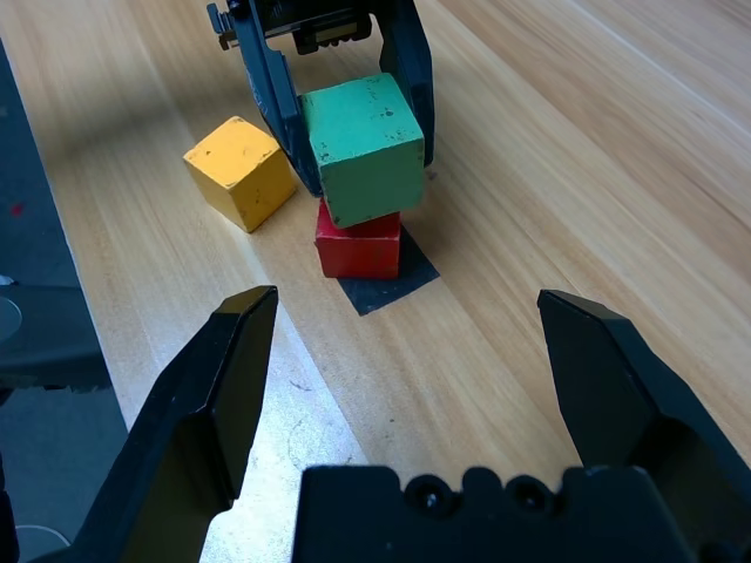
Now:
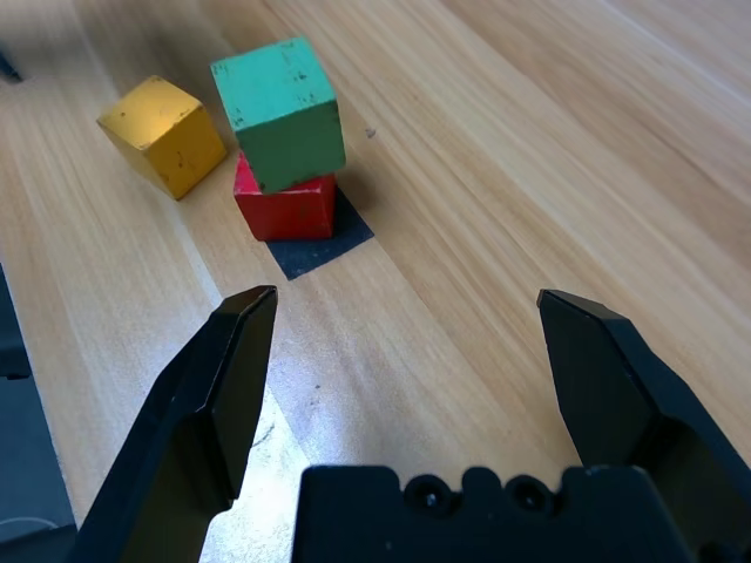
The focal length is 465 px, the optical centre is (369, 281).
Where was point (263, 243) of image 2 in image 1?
[334, 279]
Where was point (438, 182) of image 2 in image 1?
[497, 226]
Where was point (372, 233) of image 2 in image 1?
[438, 274]
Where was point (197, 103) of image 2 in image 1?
[278, 146]
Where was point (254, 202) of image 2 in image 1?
[329, 243]
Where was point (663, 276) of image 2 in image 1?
[714, 326]
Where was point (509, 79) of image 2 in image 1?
[561, 128]
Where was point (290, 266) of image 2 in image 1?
[361, 302]
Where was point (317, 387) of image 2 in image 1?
[391, 421]
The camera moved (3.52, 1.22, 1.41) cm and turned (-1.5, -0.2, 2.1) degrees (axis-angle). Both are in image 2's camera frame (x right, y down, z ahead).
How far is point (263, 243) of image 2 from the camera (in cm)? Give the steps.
In image 1: (334, 279)
Lens distortion: small
Corrected for the turn = (334, 279) rotated by (1.5, 0.2, -2.1) degrees = (335, 268)
Shift in x = 335 − 263 = 72 px
Pixels from centre = 335 − 369 = -34 px
Depth = (focal length × move right − pixels from centre × move ahead) ÷ shift = (465 × 3.52 − (-34) × 1.41) ÷ 72 = (1636.8 − (-47.94)) ÷ 72 = 1684.74 ÷ 72 = 23.4 cm
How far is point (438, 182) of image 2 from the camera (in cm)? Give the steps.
In image 1: (497, 226)
Lens distortion: small
Corrected for the turn = (497, 226) rotated by (1.5, 0.2, -2.1) degrees = (497, 209)
Shift in x = 497 − 438 = 59 px
Pixels from centre = 497 − 369 = 128 px
Depth = (focal length × move right − pixels from centre × move ahead) ÷ shift = (465 × 3.52 − 128 × 1.41) ÷ 59 = (1636.8 − 180.48) ÷ 59 = 1456.32 ÷ 59 = 24.7 cm
